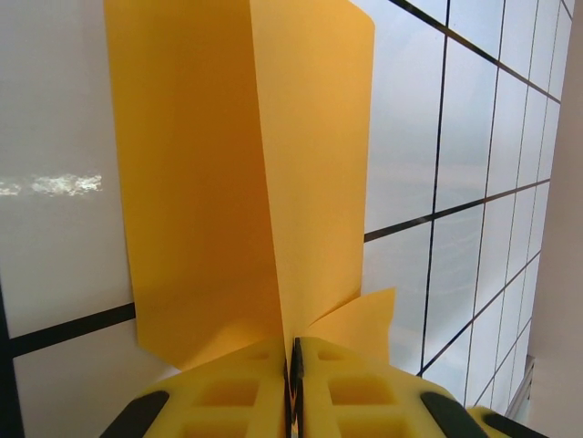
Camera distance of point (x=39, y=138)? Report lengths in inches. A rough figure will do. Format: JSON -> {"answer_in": 3}
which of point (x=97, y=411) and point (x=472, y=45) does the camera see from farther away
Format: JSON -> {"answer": "point (x=472, y=45)"}
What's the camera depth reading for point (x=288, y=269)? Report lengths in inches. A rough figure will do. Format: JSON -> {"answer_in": 5}
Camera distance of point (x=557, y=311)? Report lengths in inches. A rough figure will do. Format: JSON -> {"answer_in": 23}
